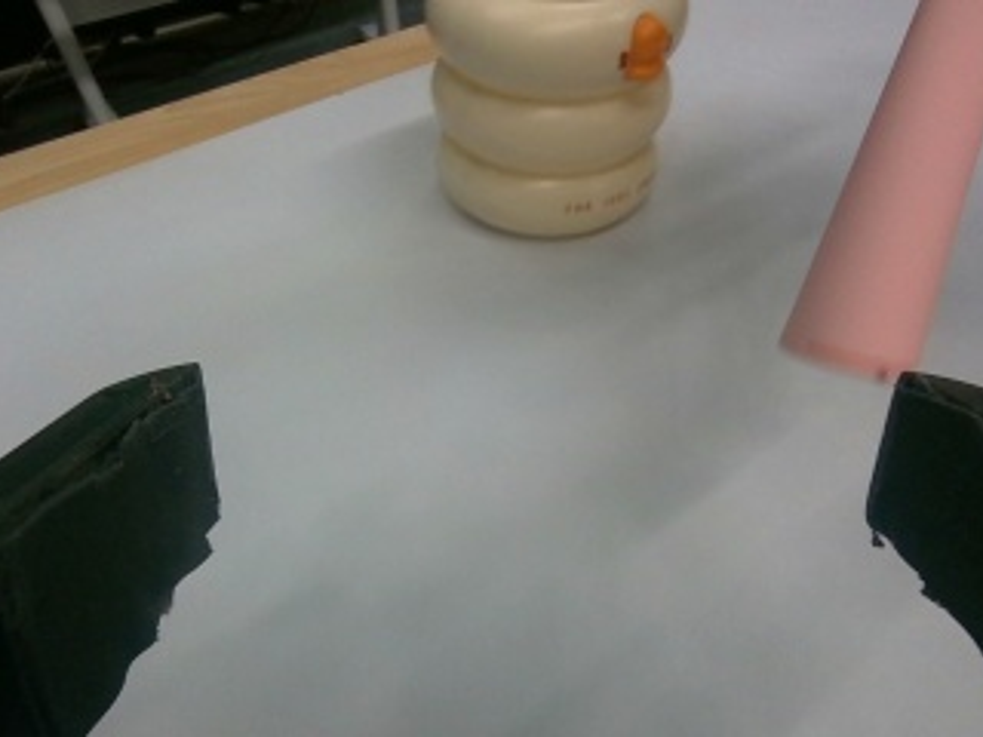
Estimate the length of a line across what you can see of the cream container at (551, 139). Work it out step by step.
Real size: about 9.4 cm
Edge pixels: (437, 119), (665, 119)
Apparent size = 665 - 437 = 228 px
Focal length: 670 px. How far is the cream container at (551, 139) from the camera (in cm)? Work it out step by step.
Distance = focal length * real size / apparent size = 670 * 9.4 / 228 = 27.6 cm
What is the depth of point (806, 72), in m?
0.40
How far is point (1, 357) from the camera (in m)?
0.26
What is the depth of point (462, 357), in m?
0.26
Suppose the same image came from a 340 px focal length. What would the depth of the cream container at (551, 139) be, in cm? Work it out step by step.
Distance = focal length * real size / apparent size = 340 * 9.4 / 228 = 14.0 cm
